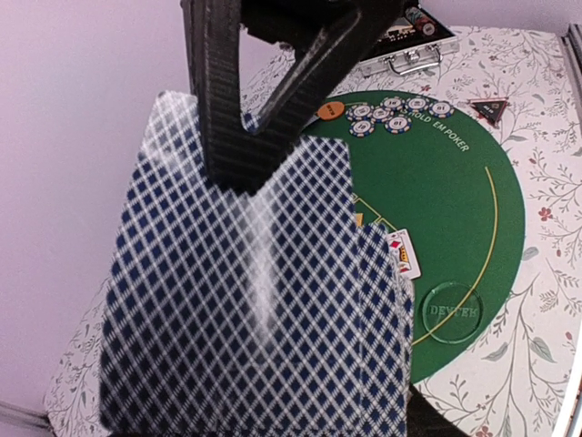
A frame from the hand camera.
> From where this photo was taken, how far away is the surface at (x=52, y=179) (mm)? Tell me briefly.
Close to 422mm.
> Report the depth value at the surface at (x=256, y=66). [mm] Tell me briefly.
Approximately 742mm.
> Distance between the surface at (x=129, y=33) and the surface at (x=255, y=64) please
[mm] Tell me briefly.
I'd say 353mm.
